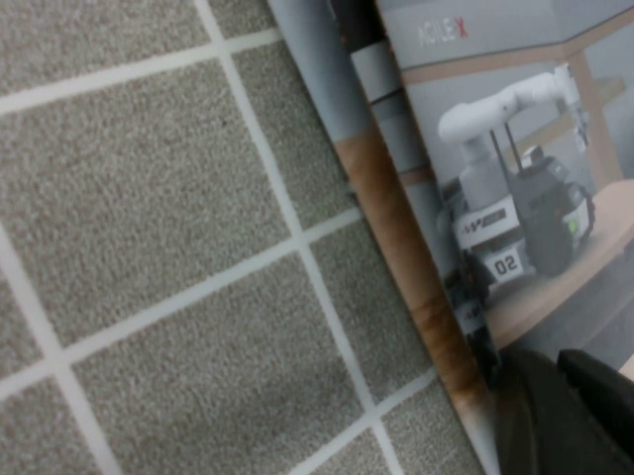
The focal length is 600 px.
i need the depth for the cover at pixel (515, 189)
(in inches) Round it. It's roughly 6 in from the lens.
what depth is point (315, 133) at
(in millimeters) Estimated at 121 mm.
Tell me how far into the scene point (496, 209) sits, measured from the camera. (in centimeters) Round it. That's 14 cm.
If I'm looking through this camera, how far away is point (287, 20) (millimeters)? Around 117 mm.
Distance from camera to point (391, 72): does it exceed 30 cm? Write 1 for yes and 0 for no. 0
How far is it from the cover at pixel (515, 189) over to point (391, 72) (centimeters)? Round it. About 4 cm apart.
